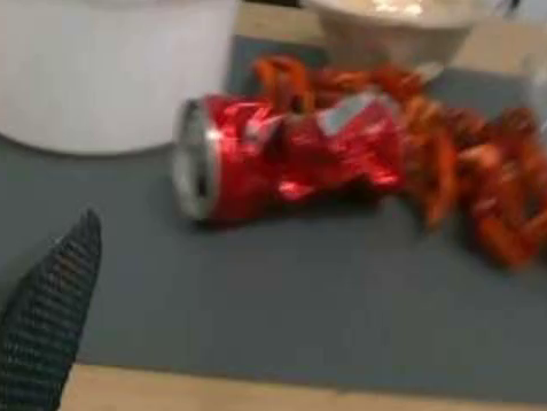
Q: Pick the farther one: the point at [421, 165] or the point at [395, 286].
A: point at [421, 165]
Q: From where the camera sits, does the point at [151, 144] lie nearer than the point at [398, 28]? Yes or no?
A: yes
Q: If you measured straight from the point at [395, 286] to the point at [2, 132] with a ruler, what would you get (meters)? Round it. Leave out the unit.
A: 0.25
